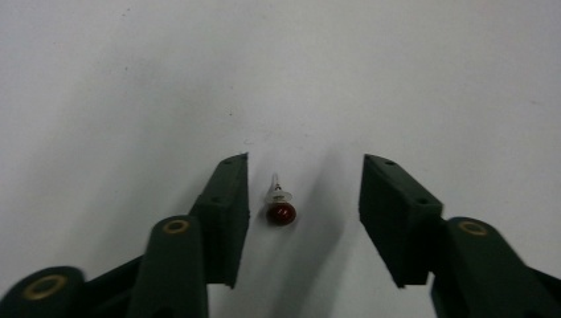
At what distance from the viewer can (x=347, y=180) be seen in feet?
0.42

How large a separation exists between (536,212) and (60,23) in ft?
0.78

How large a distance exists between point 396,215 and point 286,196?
5.3 cm

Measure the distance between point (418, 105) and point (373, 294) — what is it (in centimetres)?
9.1

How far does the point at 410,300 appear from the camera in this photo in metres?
0.12

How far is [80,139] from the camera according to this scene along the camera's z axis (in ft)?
0.39

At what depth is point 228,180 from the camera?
3.14 inches

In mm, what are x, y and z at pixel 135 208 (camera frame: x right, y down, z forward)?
(-59, 20, 117)

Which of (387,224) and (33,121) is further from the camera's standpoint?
(33,121)

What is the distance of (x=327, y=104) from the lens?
5.37 inches

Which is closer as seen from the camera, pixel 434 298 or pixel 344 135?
pixel 434 298

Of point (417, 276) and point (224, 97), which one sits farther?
point (224, 97)

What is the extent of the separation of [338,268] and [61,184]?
0.12 metres

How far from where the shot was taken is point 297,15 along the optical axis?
145mm

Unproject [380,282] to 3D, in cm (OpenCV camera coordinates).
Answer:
(4.2, 5.3, 12.2)

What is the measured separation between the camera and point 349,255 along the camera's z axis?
4.83 inches

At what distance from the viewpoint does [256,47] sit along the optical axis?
13.8 centimetres

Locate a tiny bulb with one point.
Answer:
(281, 203)
